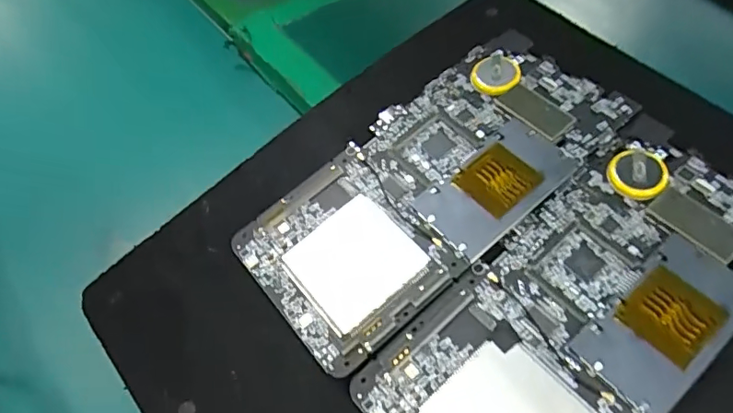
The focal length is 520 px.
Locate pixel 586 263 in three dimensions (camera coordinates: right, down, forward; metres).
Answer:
(0.076, 0.020, 0.182)

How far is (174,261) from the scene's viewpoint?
214mm

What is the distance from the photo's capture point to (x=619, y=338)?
0.540ft

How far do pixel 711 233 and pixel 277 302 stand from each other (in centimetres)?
15.2

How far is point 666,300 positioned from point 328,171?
129mm

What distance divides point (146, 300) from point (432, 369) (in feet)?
0.378

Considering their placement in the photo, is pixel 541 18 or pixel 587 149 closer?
pixel 587 149

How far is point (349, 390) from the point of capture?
0.175 m

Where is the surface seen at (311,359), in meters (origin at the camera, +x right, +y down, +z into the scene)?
(-0.019, 0.053, 0.181)

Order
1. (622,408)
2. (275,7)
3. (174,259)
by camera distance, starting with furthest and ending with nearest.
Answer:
(275,7) → (174,259) → (622,408)

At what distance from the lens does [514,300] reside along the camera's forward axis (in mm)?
180

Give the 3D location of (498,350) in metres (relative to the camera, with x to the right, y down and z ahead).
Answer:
(0.043, 0.047, 0.170)

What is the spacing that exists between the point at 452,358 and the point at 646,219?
3.36 inches

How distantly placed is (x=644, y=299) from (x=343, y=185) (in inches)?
4.50

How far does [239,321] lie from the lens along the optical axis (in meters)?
0.196

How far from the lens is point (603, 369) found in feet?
0.531

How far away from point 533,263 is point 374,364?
6.6 cm

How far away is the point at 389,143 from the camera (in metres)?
0.217

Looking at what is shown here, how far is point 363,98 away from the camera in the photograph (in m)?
0.229

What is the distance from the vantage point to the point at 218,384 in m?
0.187

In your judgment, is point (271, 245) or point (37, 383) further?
point (37, 383)

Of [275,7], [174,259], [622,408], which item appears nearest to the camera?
[622,408]

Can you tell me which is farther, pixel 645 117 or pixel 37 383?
pixel 37 383
